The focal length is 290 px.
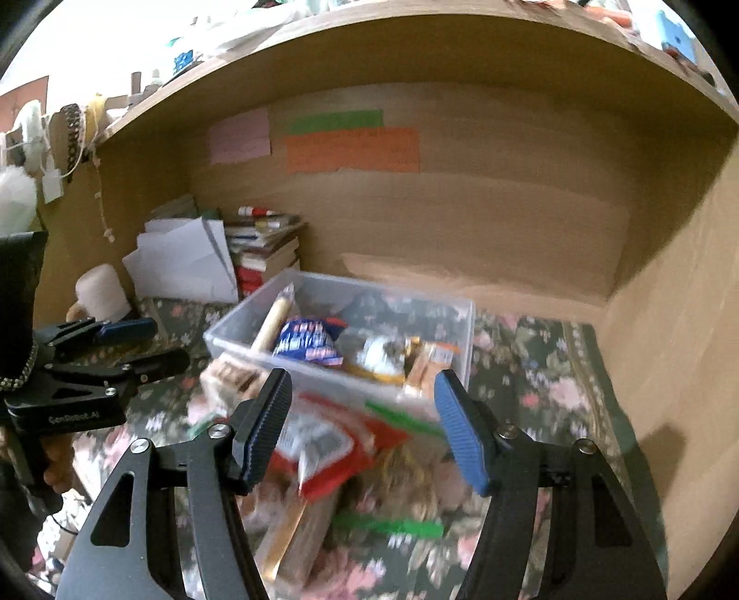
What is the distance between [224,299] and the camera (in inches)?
16.92

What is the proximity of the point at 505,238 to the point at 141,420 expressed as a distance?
50.9 centimetres

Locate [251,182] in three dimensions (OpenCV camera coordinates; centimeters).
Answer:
(-19.6, -21.9, 44.4)

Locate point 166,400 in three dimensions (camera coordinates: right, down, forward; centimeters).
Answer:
(-22.8, 10.8, 26.2)

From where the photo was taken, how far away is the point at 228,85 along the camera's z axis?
0.223m

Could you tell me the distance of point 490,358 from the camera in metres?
0.331

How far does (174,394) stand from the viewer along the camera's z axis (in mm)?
274

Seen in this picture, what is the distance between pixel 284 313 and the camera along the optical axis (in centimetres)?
33.3

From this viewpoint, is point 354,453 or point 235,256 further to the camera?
point 235,256

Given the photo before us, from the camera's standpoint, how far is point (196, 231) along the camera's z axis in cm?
36.7

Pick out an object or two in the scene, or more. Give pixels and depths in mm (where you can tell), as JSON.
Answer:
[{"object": "cream mug", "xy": [99, 293]}, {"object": "wooden side wall", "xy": [670, 323]}, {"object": "blue packet", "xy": [307, 344], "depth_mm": 291}, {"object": "clear plastic bin", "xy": [457, 314]}]

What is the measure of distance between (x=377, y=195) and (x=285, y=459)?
0.353 m

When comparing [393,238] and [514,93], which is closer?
[514,93]

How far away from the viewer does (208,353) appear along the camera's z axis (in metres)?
0.351

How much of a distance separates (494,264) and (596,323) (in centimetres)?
20.6

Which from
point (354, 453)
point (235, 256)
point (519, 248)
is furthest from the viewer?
point (235, 256)

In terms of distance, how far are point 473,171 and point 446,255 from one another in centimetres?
12.7

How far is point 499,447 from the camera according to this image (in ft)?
0.215
